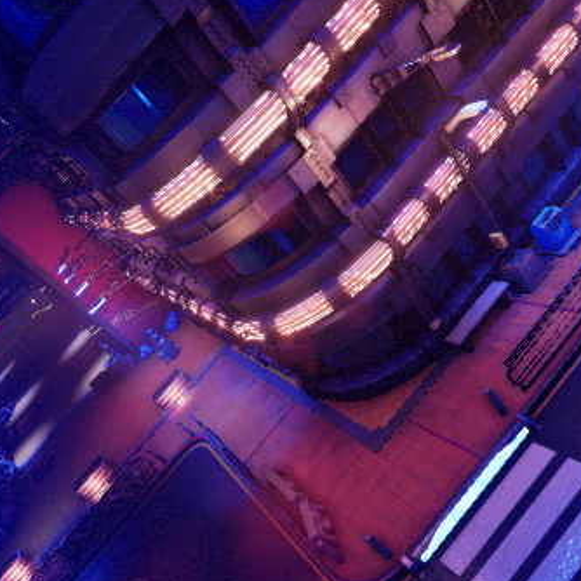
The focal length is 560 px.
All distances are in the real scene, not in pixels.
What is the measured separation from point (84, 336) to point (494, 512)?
4716 cm

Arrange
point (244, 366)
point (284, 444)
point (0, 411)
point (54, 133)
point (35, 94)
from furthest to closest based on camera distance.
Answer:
point (0, 411)
point (244, 366)
point (284, 444)
point (54, 133)
point (35, 94)

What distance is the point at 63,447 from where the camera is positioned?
117ft

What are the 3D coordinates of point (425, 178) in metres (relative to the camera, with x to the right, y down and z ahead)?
(3.82, -3.00, 16.57)

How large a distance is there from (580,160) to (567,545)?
43.8ft

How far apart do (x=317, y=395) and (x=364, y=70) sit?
34.9 ft

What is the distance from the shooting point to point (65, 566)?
2421 centimetres

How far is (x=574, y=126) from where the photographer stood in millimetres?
20254

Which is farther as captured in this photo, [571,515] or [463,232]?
[463,232]

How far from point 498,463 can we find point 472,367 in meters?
3.64

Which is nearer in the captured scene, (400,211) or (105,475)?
(400,211)

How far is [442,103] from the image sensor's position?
57.2 feet

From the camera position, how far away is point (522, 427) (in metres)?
13.8

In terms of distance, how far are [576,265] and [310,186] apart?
27.7ft

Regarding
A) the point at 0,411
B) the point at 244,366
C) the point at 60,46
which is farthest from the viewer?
the point at 0,411

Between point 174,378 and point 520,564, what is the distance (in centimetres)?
2126

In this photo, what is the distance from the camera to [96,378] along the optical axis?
126 ft

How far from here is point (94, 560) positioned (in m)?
23.2

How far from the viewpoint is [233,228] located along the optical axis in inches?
610

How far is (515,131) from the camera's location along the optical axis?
59.6ft

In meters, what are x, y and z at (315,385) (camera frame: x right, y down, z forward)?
(0.93, 3.54, 20.05)

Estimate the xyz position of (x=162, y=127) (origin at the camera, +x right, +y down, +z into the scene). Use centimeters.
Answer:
(-314, -384, 1474)

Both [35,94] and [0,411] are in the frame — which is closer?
[35,94]
